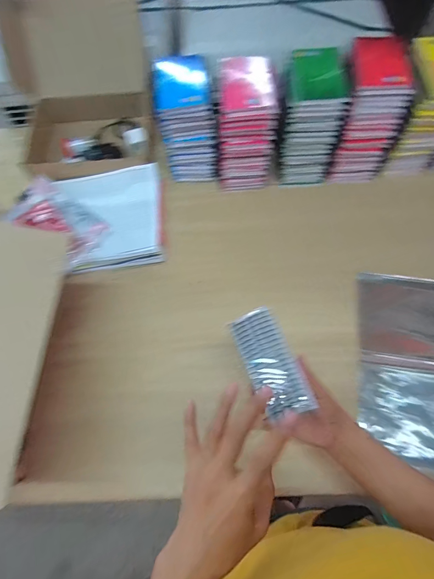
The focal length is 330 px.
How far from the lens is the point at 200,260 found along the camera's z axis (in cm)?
85.1

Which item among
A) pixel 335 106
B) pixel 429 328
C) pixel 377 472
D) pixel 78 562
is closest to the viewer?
pixel 377 472

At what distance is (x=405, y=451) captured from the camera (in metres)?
0.528

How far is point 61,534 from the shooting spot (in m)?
1.419

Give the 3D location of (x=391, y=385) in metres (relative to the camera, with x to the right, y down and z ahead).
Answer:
(0.301, 0.165, 0.562)

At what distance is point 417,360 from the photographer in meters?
0.566

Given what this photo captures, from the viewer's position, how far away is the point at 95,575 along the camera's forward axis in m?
1.380

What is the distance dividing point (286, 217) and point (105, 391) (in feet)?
1.875

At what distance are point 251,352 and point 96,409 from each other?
0.351 m

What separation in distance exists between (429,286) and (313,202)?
1.031 ft

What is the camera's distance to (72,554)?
1403mm

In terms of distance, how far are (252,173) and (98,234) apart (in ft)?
1.142

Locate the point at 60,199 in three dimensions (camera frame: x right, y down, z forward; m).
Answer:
(-0.335, -0.192, 0.696)

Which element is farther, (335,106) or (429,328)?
(429,328)

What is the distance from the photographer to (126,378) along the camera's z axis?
0.619m

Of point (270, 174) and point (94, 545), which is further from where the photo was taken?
point (94, 545)

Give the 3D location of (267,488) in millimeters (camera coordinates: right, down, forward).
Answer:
(46, 182, 298)

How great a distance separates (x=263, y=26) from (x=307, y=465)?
39.81 inches

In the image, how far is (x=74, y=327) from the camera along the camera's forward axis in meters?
0.619

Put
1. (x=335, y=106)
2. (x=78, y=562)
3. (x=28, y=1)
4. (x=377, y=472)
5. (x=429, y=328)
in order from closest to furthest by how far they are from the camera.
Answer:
(x=377, y=472)
(x=335, y=106)
(x=429, y=328)
(x=28, y=1)
(x=78, y=562)

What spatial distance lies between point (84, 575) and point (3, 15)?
1.935 m

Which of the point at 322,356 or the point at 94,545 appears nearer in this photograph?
the point at 322,356

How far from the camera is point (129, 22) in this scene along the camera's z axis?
2.406 ft
